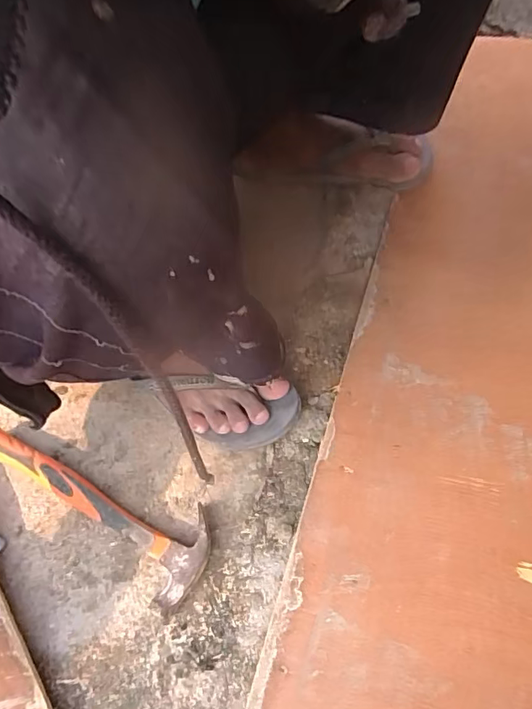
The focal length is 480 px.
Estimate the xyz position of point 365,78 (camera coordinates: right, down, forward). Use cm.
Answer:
(12.0, -28.9, 61.7)

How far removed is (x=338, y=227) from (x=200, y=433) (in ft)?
0.980

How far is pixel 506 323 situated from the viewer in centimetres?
51.2

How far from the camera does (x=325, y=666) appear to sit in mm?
356

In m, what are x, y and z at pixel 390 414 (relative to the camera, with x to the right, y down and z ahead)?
(0.130, 0.067, 0.475)

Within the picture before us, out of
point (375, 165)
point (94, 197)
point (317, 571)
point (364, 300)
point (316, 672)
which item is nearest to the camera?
point (94, 197)

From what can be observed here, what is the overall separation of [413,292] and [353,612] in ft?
1.152

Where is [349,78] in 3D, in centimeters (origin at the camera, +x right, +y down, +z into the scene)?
(10.3, -29.1, 62.5)

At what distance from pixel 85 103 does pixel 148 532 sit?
0.368 meters

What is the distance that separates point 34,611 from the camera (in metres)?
0.424

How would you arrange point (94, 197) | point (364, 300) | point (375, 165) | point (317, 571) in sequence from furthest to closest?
point (375, 165)
point (364, 300)
point (317, 571)
point (94, 197)

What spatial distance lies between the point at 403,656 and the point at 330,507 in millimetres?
148

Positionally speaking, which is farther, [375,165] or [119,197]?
[375,165]

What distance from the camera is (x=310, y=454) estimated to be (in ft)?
1.574

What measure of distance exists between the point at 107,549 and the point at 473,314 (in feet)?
1.486

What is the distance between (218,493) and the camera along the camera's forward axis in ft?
1.526

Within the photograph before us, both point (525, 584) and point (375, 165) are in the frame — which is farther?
point (375, 165)

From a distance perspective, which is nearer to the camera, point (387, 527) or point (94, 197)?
point (94, 197)

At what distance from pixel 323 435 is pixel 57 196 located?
14.37 inches

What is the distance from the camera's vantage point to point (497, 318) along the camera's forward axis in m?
0.517

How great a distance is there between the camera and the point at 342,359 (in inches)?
20.89

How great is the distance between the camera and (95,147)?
154 millimetres

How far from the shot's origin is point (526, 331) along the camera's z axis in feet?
1.647
